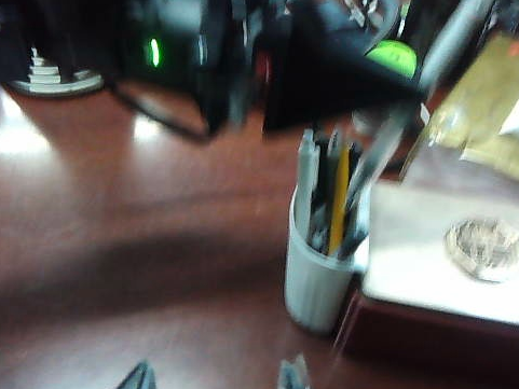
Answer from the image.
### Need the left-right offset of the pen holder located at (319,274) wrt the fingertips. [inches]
right: 1.8

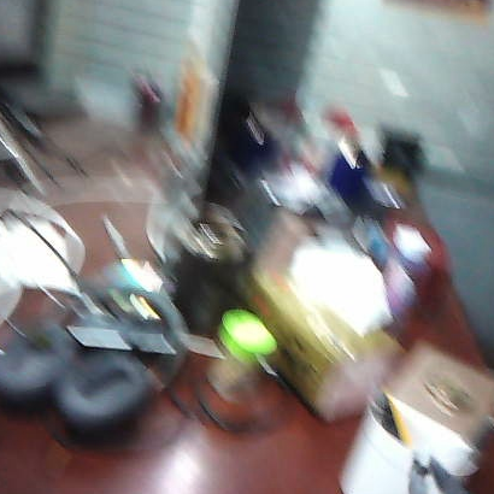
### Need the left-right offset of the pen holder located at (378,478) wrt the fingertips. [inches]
right: 4.7

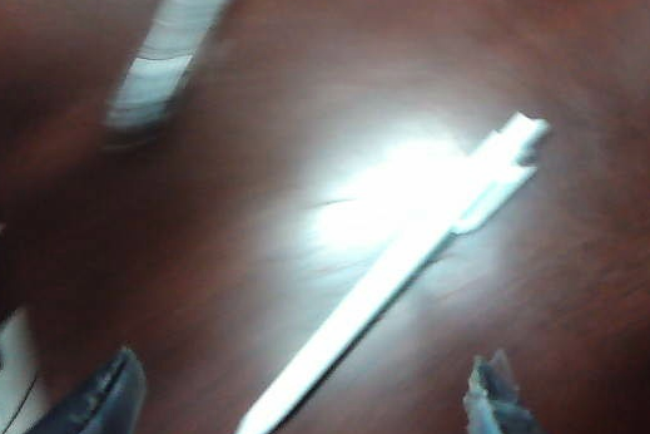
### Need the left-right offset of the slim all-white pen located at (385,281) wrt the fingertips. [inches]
right: 0.7

